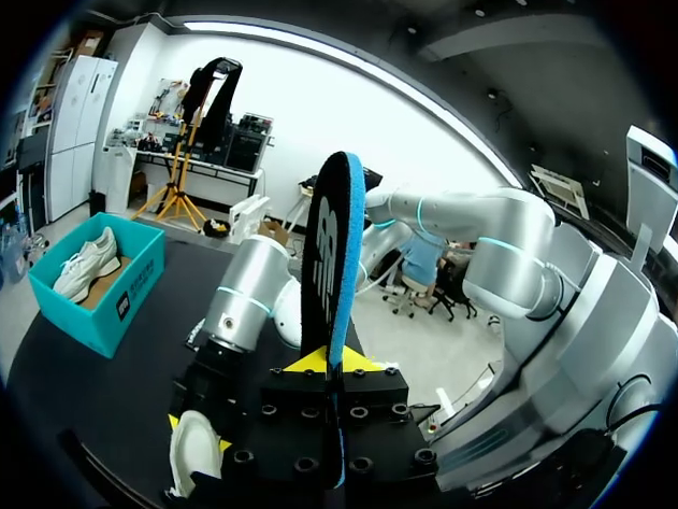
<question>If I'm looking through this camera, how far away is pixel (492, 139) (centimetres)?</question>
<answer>275.1 cm</answer>
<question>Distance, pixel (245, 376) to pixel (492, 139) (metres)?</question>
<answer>4.202 m</answer>
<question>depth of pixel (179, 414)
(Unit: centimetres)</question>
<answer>22.3 cm</answer>
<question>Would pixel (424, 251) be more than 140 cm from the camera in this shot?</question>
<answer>Yes</answer>
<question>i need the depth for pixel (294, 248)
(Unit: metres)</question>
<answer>2.853 m</answer>
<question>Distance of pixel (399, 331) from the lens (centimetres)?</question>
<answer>220.1 cm</answer>
